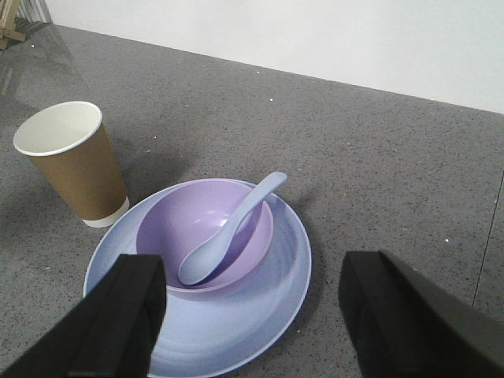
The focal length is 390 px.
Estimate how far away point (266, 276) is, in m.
0.393
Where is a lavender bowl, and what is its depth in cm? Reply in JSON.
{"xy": [169, 225], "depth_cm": 42.2}
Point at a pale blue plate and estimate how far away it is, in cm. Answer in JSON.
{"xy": [275, 276], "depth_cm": 39.1}
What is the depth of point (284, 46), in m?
0.664
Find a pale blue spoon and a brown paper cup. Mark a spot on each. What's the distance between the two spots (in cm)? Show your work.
Pale blue spoon: at (228, 228), depth ≈ 40.1 cm
Brown paper cup: at (71, 161), depth ≈ 39.1 cm
Offset across the image ≈ 17.1 cm
Depth offset = 40.1 − 39.1 = 1.0 cm
Distance = √(offset across the image² + depth offset²) = √(17.1² + 1.0²) = 17.1 cm
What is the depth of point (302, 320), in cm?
36.6
